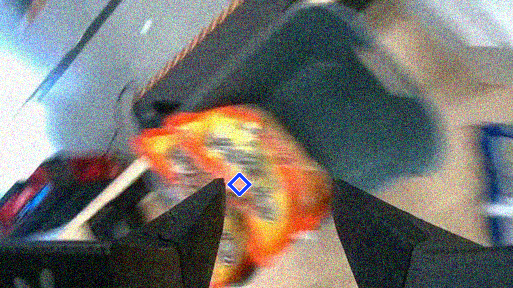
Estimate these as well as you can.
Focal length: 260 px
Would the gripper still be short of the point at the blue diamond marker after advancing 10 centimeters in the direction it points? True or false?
false
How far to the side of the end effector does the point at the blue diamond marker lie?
I'd say 2.3 centimeters left.
